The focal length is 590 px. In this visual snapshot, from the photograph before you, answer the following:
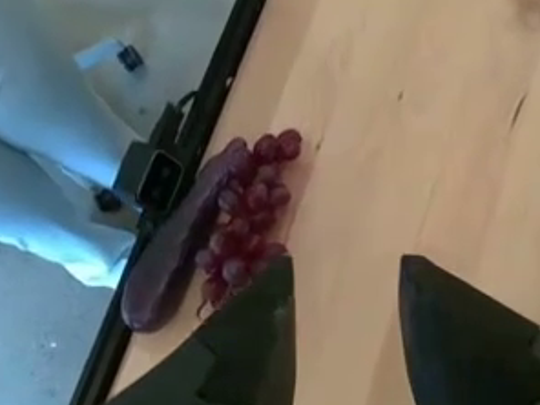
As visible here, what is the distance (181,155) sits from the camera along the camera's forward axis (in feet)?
1.60

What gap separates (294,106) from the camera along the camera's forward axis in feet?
1.60

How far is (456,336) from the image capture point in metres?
0.08

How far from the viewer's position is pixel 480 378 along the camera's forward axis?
0.235 ft

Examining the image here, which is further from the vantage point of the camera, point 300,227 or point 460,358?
point 300,227

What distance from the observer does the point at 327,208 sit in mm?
452

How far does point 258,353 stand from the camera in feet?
0.23

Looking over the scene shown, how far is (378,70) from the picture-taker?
0.47 metres

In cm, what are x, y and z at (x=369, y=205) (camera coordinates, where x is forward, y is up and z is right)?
(44.3, -0.2, 7.6)

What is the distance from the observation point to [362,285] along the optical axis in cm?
42.7

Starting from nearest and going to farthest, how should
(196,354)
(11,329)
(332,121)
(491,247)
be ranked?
(196,354), (491,247), (332,121), (11,329)

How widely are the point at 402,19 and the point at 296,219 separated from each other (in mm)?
189

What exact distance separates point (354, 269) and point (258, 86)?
179 mm

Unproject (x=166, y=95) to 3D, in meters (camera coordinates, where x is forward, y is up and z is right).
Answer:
(1.606, 0.292, -0.279)

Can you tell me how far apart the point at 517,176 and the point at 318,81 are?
0.17 meters

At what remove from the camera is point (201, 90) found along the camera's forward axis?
51.2 centimetres

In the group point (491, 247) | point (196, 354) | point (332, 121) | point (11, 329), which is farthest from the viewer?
point (11, 329)

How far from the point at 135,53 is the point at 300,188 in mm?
1305

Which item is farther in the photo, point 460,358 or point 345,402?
point 345,402

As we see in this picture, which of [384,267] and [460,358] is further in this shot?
[384,267]

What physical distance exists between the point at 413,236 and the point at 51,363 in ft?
4.09

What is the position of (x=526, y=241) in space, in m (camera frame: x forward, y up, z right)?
(0.400, -0.027, 0.177)

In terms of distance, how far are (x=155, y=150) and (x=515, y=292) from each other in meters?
0.28
